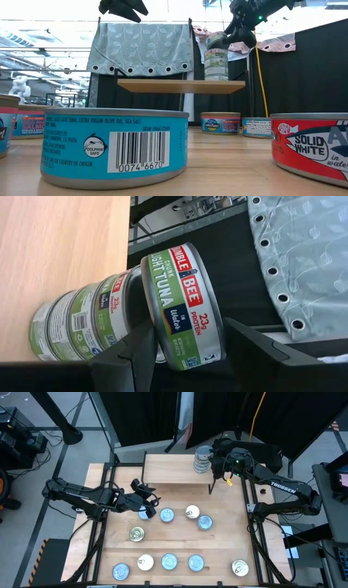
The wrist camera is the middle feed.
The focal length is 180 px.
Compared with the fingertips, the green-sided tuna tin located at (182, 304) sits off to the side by 0.7 cm left.
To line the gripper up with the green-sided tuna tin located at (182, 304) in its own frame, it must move 1.9 cm up.
